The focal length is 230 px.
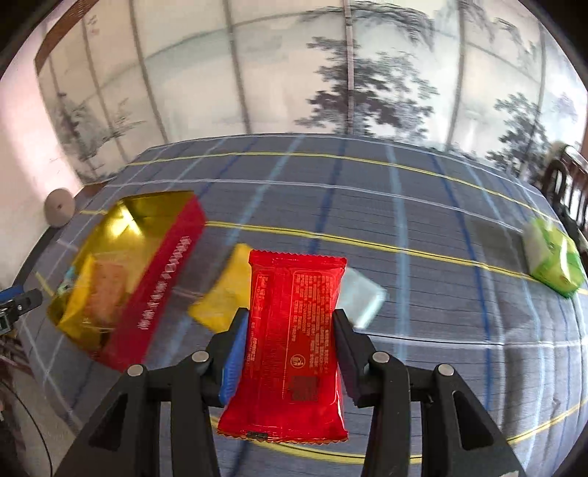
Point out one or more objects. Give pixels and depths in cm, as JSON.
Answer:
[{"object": "red packet", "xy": [294, 341], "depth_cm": 10.4}]

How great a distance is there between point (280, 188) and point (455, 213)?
0.902 ft

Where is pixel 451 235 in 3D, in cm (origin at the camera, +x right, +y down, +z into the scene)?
(21.8, -2.6, 24.6)

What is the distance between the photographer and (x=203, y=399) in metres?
0.06

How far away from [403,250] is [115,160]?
183.5 centimetres

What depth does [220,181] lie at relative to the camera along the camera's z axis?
14.77 inches

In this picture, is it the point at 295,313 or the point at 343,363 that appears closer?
the point at 343,363

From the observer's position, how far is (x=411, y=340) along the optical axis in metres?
0.17

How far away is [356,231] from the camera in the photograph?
0.865 ft

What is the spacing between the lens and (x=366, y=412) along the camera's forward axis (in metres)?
0.14

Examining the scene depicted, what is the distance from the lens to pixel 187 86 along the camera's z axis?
0.79m

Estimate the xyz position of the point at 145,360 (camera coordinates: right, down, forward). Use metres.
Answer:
(-0.144, 0.107, 0.175)

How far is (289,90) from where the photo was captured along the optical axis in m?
0.77

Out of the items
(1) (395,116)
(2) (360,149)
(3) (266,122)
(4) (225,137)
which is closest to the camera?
(2) (360,149)

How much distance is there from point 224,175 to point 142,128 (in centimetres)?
112.4

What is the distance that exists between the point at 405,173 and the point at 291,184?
0.681 ft

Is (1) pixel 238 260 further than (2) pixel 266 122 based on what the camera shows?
No

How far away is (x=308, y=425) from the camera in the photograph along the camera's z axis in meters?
0.08
